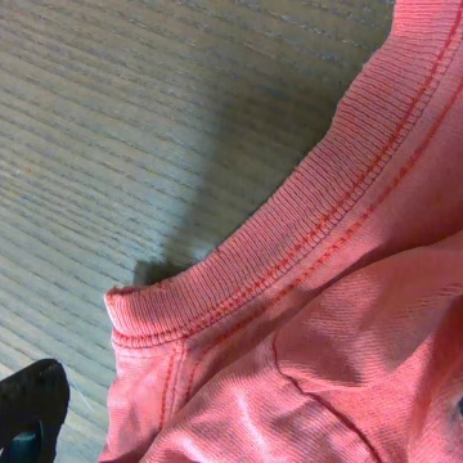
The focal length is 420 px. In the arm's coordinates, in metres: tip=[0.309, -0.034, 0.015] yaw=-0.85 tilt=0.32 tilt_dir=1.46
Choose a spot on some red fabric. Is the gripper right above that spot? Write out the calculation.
Red fabric: pixel (450, 255)
Spot straight below the gripper: (272, 348)
Error right in the image: about 0.041 m
Error up in the image: about 0.027 m
Image right, in the arm's axes = (cos(yaw), sin(yaw)) = (cos(-0.85), sin(-0.85)) = (0.660, -0.751)
Image up, in the arm's axes = (-sin(yaw), cos(yaw)) = (0.751, 0.660)
Move = error right * image right + error up * image up = 0.041 * (0.660, -0.751) + 0.027 * (0.751, 0.660) = (0.047, -0.013) m
Goal = tip + move = (0.309, -0.034) + (0.047, -0.013) = (0.356, -0.047) m
Length of the move = sqrt(0.047^2 + (-0.013)^2) = 0.049 m
Lined up (within 0.02 m)? 0.049 >= 0.02, so no
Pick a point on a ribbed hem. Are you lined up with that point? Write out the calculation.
Ribbed hem: pixel (162, 313)
Spot straight below the gripper: (272, 348)
Error right in the image: about -0.034 m
Error up in the image: about 0.003 m
Image right, in the arm's axes = (cos(yaw), sin(yaw)) = (cos(-0.85), sin(-0.85)) = (0.660, -0.751)
Image up, in the arm's axes = (-sin(yaw), cos(yaw)) = (0.751, 0.660)
Move = error right * image right + error up * image up = -0.034 * (0.660, -0.751) + 0.003 * (0.751, 0.660) = (-0.020, 0.028) m
Goal = tip + move = (0.309, -0.034) + (-0.020, 0.028) = (0.289, -0.006) m
Length of the move = sqrt((-0.020)^2 + 0.028^2) = 0.034 m
Lined up (within 0.02 m)? 0.034 >= 0.02, so no
